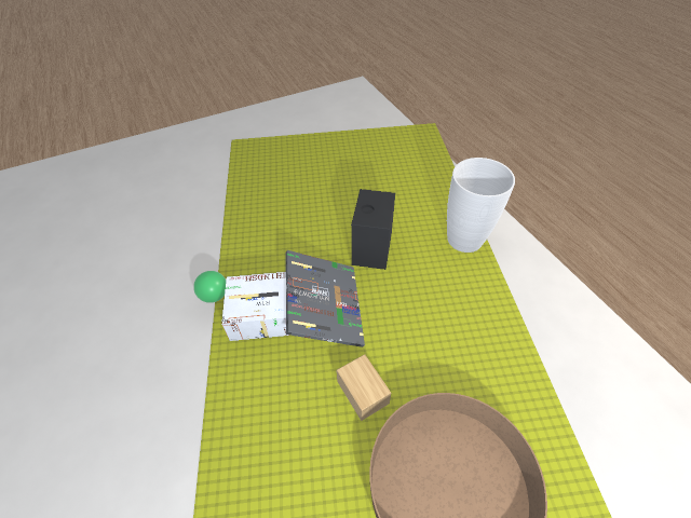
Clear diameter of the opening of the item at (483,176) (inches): 2.7 inches
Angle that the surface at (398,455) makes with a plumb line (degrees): 90 deg
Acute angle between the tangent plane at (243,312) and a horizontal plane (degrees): 0 deg
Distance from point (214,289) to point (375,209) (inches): 8.6 inches
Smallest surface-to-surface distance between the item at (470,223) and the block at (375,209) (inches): 2.6 inches
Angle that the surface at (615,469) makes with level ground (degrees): 0 deg
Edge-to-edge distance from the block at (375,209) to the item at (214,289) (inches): 6.4 inches
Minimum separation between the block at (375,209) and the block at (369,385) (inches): 5.5 inches
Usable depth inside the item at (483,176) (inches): 4.3 inches
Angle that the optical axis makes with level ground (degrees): 50 deg
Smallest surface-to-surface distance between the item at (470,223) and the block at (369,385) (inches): 8.2 inches
